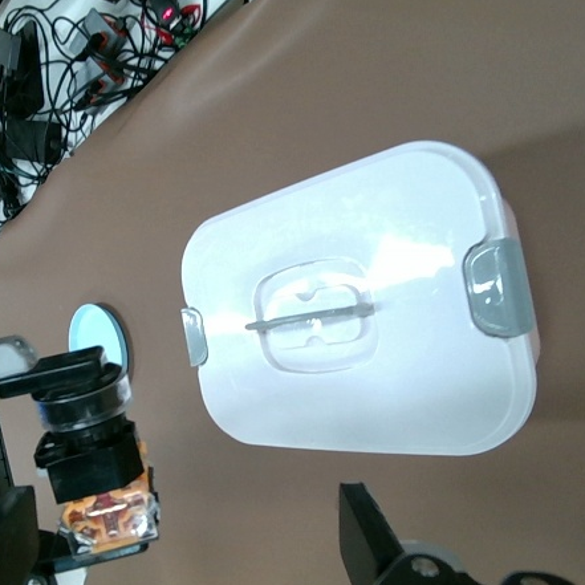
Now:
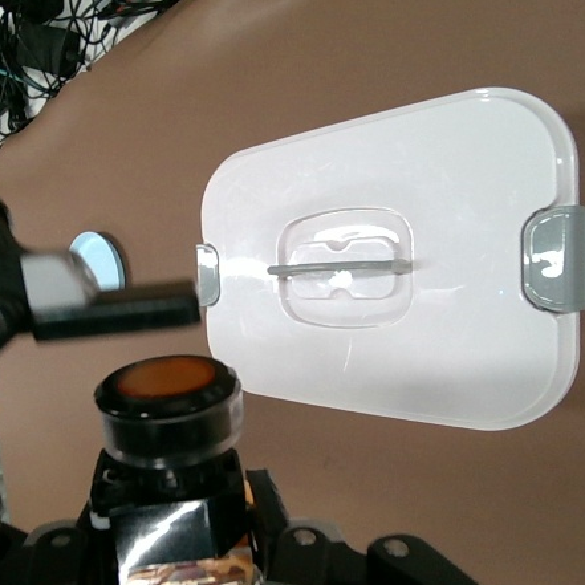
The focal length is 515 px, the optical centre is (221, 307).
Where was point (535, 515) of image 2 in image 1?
[541, 532]
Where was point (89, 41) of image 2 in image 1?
[70, 129]
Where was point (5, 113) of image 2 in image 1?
[0, 202]
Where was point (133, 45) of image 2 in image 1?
[109, 130]
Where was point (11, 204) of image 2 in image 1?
[13, 286]
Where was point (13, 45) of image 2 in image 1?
[2, 141]
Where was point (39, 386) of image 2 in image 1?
hidden
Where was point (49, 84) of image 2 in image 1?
[38, 171]
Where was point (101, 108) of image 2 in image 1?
[86, 188]
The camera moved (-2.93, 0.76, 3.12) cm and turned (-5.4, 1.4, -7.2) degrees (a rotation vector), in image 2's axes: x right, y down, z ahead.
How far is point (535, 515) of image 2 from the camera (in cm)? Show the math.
In image 1: (541, 532)
Lens distortion: small
Without the rotation = (541, 532) rotated by (5.4, -1.4, 7.2) degrees = (486, 509)
Shift in x = 486 - 535 = -49 px
Pixels from centre = 486 - 221 = 265 px
Depth = (focal length · move right - pixels from centre · move ahead) / shift = (515 · (-2.93) - 265 · 3.12) / (-49) = (-1508.95 - 826.8) / (-49) = -2335.75 / (-49) = 47.7 cm
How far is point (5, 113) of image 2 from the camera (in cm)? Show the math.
In image 1: (0, 202)
Lens distortion: small
Without the rotation = (0, 202) rotated by (5.4, -1.4, 7.2) degrees = (-3, 120)
Shift in x = -3 - 5 = -8 px, too small to triangulate
Estimated depth ≈ 110.9 cm
